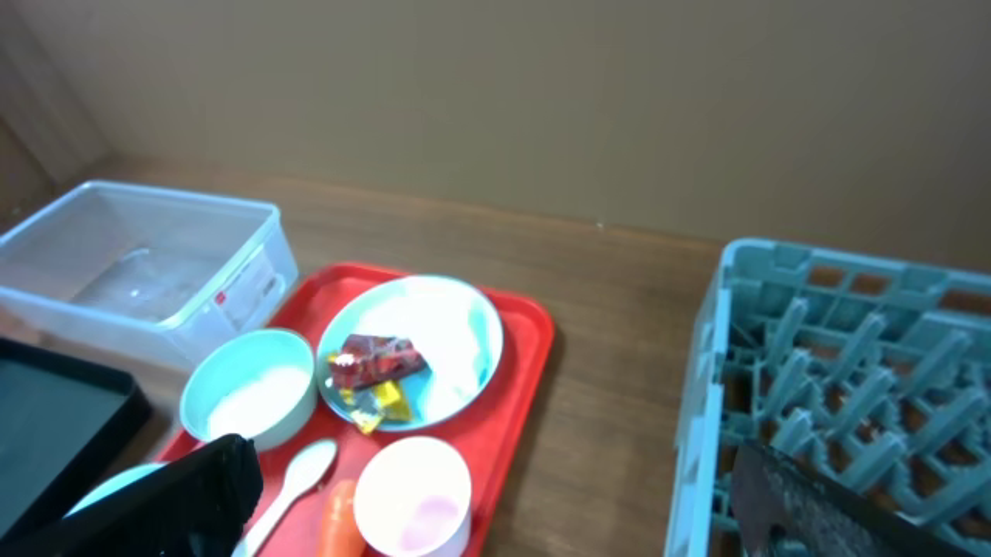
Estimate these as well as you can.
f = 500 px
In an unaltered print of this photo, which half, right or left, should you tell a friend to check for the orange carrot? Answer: left
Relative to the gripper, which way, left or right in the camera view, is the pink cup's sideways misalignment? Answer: left
